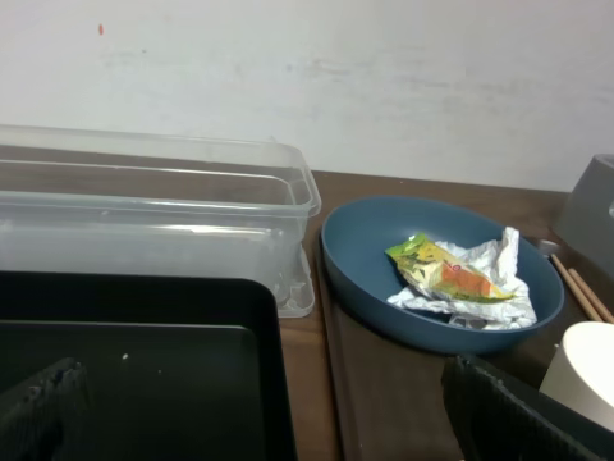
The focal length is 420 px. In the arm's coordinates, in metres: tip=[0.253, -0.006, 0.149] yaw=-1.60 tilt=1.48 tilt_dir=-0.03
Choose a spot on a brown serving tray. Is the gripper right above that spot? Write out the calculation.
Brown serving tray: at (393, 420)
Where the gripper would land: below the image
Error right in the image ≈ 0.104 m
Error up in the image ≈ 0.102 m
Image right, in the arm's axes = (cos(yaw), sin(yaw)) = (cos(-1.60), sin(-1.60)) = (-0.029, -1.000)
Image up, in the arm's axes = (-sin(yaw), cos(yaw)) = (1.000, -0.029)
Move = error right × image right + error up × image up = 0.104 × (-0.029, -1.000) + 0.102 × (1.000, -0.029) = (0.099, -0.107) m
Goal = tip + move = (0.253, -0.006) + (0.099, -0.107) = (0.352, -0.113) m
Distance to move = √(0.099² + (-0.107)²) = 0.146 m
Lined up (within 0.02 m)? 0.146 ≥ 0.02, so no
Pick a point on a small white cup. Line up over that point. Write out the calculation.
Small white cup: at (606, 379)
Where the gripper would land: below the image
Error right in the image ≈ 0.212 m
Error up in the image ≈ 0.097 m
Image right, in the arm's axes = (cos(yaw), sin(yaw)) = (cos(-1.60), sin(-1.60)) = (-0.029, -1.000)
Image up, in the arm's axes = (-sin(yaw), cos(yaw)) = (1.000, -0.029)
Move = error right × image right + error up × image up = 0.212 × (-0.029, -1.000) + 0.097 × (1.000, -0.029) = (0.091, -0.215) m
Goal = tip + move = (0.253, -0.006) + (0.091, -0.215) = (0.344, -0.221) m
Distance to move = √(0.091² + (-0.215)²) = 0.233 m
Lined up before the move (within 0.02 m)? 0.233 ≥ 0.02, so no
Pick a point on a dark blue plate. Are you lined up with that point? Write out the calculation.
Dark blue plate: at (370, 224)
Where the gripper would land: below the image
Error right in the image ≈ 0.125 m
Error up in the image ≈ 0.311 m
Image right, in the arm's axes = (cos(yaw), sin(yaw)) = (cos(-1.60), sin(-1.60)) = (-0.029, -1.000)
Image up, in the arm's axes = (-sin(yaw), cos(yaw)) = (1.000, -0.029)
Move = error right × image right + error up × image up = 0.125 × (-0.029, -1.000) + 0.311 × (1.000, -0.029) = (0.307, -0.134) m
Goal = tip + move = (0.253, -0.006) + (0.307, -0.134) = (0.560, -0.140) m
Distance to move = √(0.307² + (-0.134)²) = 0.335 m
Lined up (within 0.02 m)? 0.335 ≥ 0.02, so no
